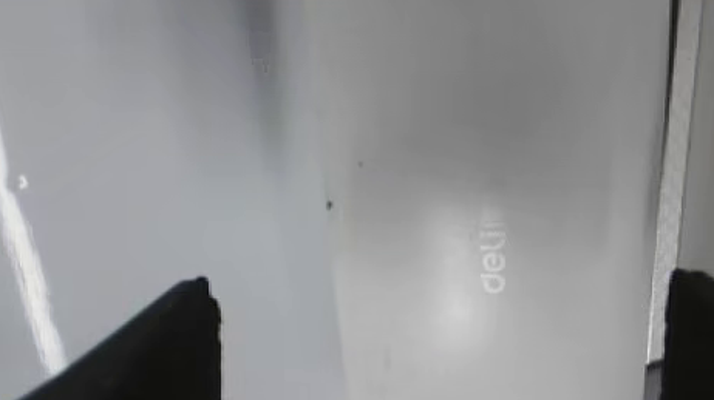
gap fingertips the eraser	0.032 m.
